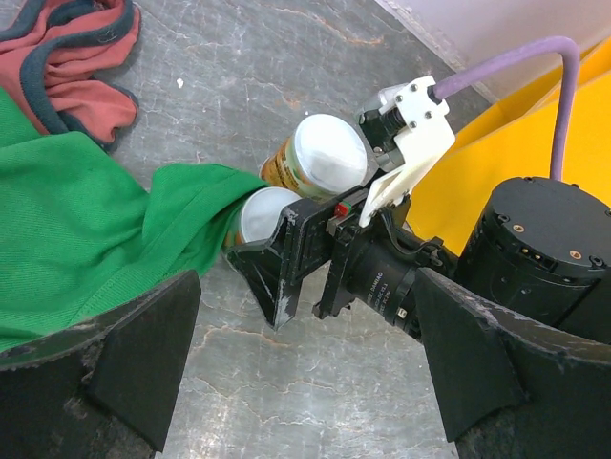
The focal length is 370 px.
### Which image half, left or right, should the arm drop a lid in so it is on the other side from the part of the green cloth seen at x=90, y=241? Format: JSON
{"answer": "right"}

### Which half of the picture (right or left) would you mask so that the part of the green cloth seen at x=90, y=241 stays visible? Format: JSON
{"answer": "right"}

